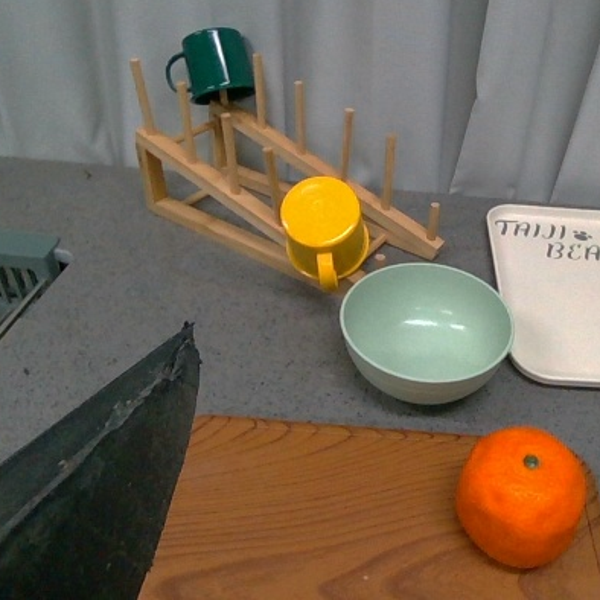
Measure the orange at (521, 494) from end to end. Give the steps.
Physical size: about 7.9 cm
Edges: (490, 558), (552, 434)
Size in pixels = sqrt((552 - 490)^2 + (558 - 434)^2) = 139 px
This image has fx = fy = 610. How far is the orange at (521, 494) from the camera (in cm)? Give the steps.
Distance from the camera = focal length * physical size / size in pixels = 610 * 7.9 / 139 = 34.7 cm
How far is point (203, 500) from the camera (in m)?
0.383
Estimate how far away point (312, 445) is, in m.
0.422
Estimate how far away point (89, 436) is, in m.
0.073
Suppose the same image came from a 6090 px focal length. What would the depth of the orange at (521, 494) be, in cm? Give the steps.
Distance from the camera = focal length * physical size / size in pixels = 6090 * 7.9 / 139 = 346.1 cm
